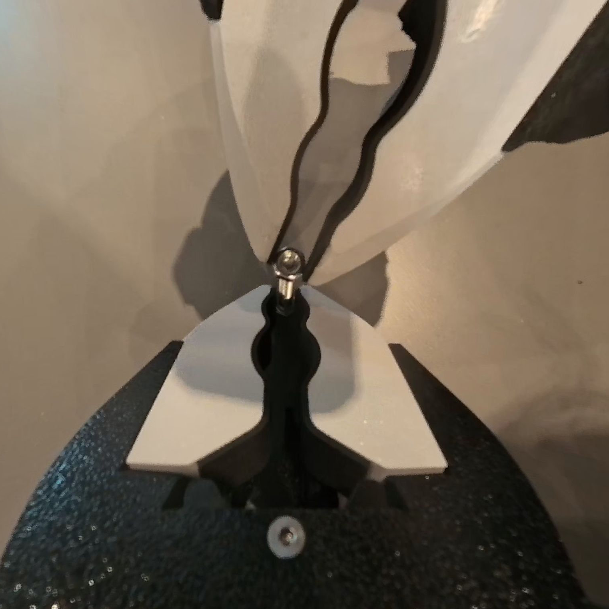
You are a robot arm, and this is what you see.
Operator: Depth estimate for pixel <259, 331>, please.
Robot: 9.9 centimeters.
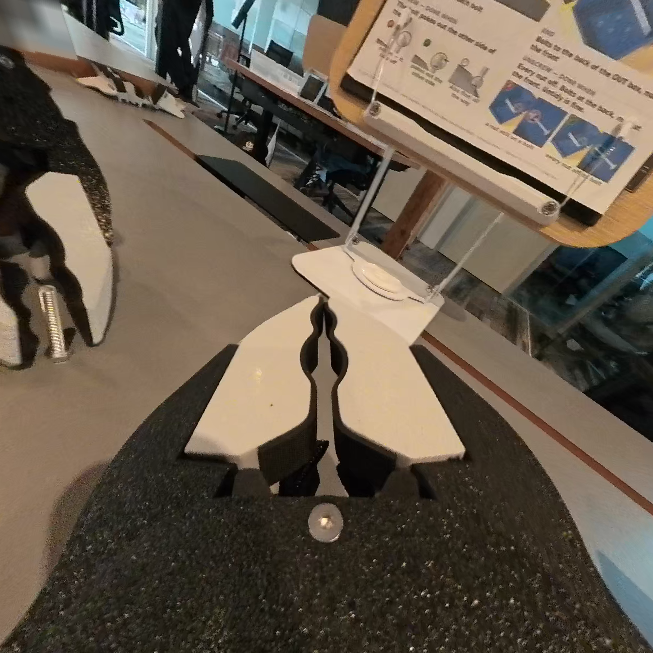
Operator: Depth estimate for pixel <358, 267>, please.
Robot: 39.0 centimeters.
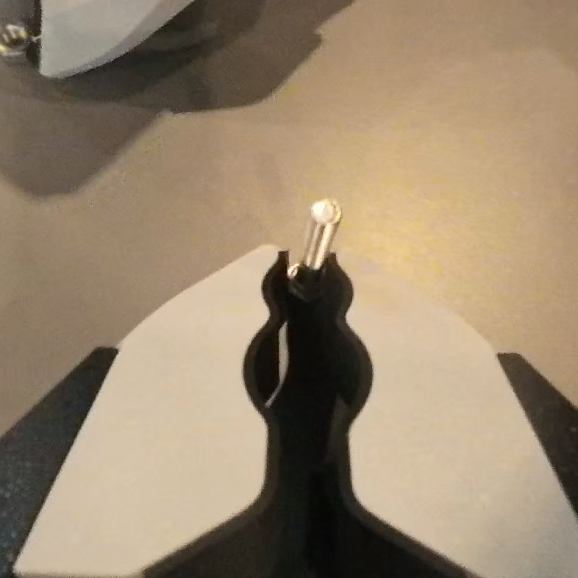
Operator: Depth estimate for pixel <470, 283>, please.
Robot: 15.1 centimeters.
